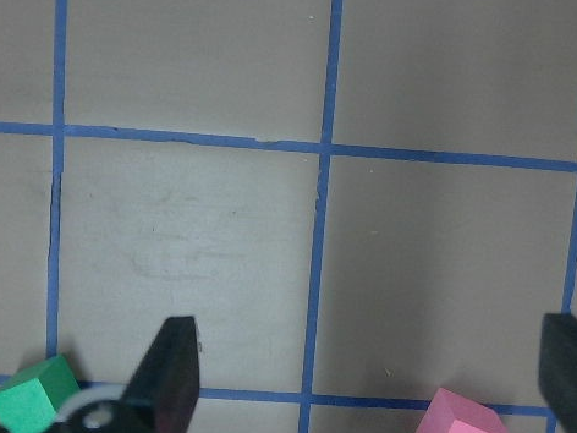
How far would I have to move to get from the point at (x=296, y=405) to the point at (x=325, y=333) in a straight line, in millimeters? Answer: 75 mm
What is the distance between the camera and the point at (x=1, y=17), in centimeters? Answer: 49.9 cm
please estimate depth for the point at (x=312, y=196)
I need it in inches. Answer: 20.3 in
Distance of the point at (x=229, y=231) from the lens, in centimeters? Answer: 52.3 cm
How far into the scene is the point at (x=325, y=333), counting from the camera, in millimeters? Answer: 535 mm
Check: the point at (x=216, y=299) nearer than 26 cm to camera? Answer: No
